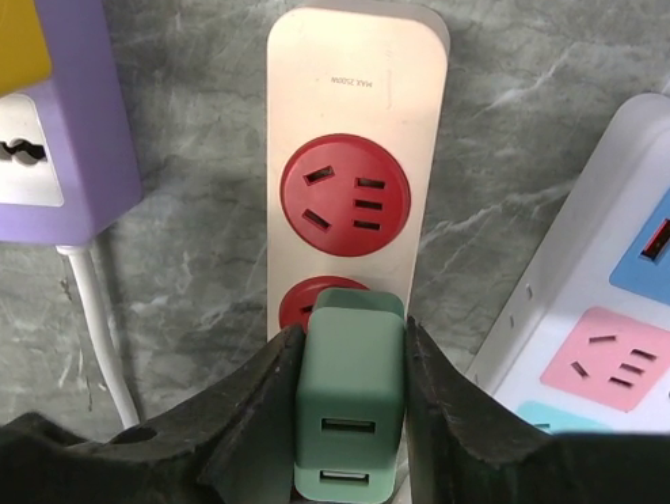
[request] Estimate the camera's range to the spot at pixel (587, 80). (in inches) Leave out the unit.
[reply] 5.9
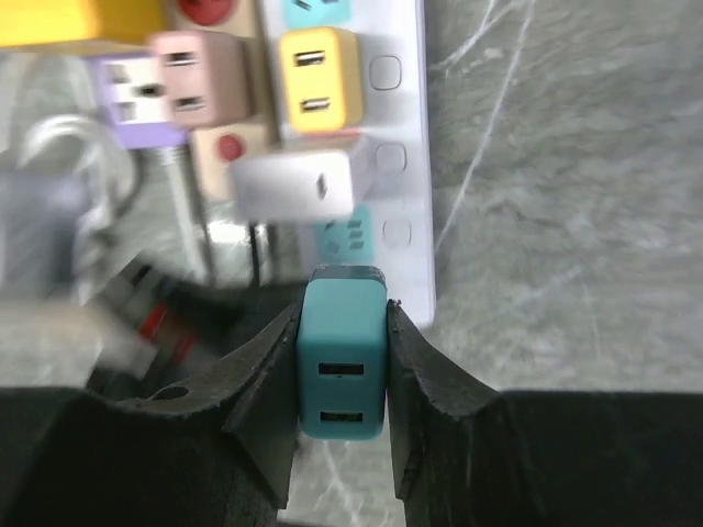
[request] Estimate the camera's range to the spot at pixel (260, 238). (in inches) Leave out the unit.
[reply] 11.6
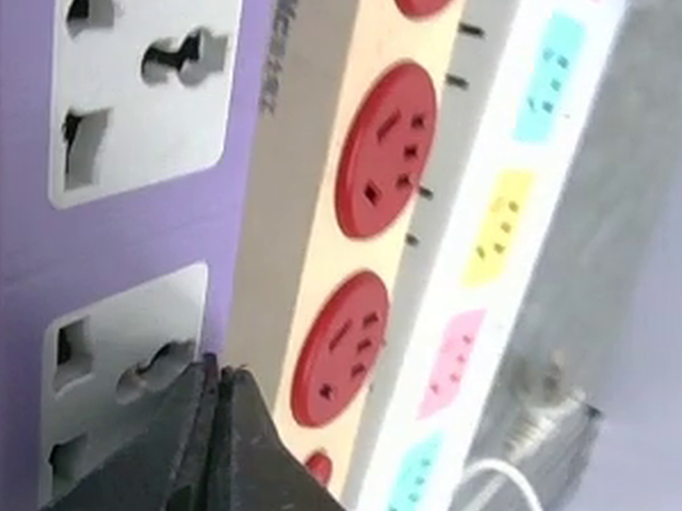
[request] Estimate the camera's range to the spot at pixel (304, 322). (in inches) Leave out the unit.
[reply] 7.0
